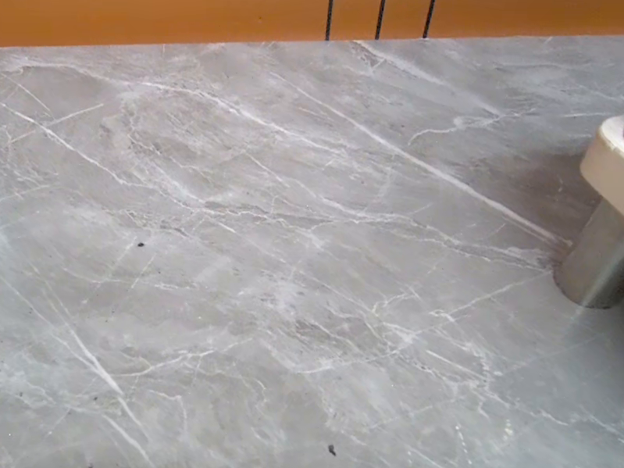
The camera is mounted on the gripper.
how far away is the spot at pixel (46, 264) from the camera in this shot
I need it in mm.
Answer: 233
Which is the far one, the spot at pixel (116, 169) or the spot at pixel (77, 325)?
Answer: spot at pixel (116, 169)
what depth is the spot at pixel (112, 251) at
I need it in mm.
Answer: 242
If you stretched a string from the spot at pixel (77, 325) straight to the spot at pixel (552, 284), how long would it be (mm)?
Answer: 205
